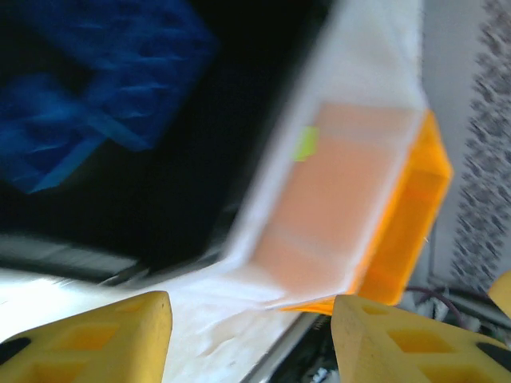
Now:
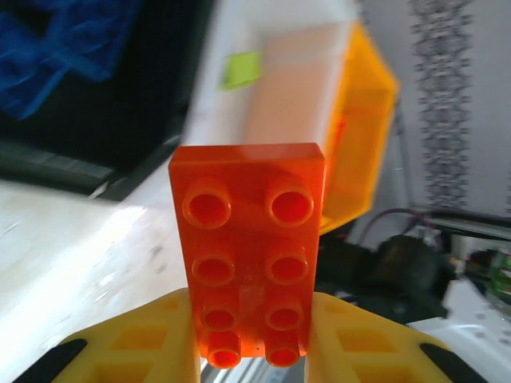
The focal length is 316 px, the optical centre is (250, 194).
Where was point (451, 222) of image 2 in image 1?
[470, 302]
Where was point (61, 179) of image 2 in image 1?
[67, 272]
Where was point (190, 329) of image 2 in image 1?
on the gripper
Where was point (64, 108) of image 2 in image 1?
[88, 178]
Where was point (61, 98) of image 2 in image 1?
[87, 167]
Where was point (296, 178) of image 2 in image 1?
moved
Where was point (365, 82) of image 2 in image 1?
[419, 163]
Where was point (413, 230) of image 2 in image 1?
[425, 303]
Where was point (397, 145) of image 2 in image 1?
hidden
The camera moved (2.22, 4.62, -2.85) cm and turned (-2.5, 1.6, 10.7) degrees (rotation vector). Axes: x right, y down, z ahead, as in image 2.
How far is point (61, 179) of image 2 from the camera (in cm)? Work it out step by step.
In image 1: (67, 272)
Lens distortion: small
Corrected for the turn = (67, 272) rotated by (2.5, -1.6, -10.7) degrees = (74, 292)
Parallax in y = 292 - 179 = 113 px
Pixels from centre = 292 - 194 = 98 px
Depth = (focal length * move down - pixels from centre * move ahead) / parallax = (316 * 4.62 - 98 * (-2.85)) / 113 = (1459.92 - (-279.3)) / 113 = 1739.22 / 113 = 15.4 cm
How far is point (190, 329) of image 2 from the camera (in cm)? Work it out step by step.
In image 1: it moves with the camera, so can't triangulate
Depth by eye: about 7.1 cm
